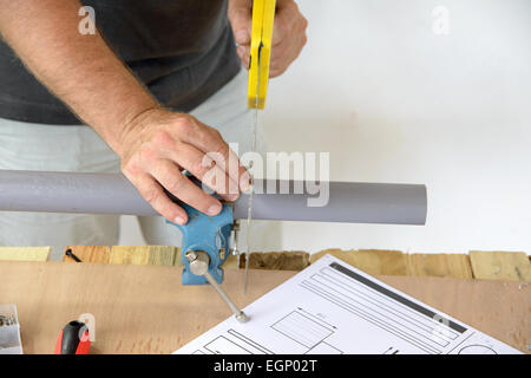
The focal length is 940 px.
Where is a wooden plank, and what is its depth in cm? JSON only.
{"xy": [369, 260], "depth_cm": 111.4}
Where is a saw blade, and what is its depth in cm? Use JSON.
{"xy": [253, 188], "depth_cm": 102.3}
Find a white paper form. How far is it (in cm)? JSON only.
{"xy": [341, 321], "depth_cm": 101.2}
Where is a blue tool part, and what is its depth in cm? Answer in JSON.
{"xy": [205, 241], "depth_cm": 101.3}
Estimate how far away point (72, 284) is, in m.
1.070
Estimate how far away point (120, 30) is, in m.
1.201
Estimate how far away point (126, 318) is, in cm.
102.7
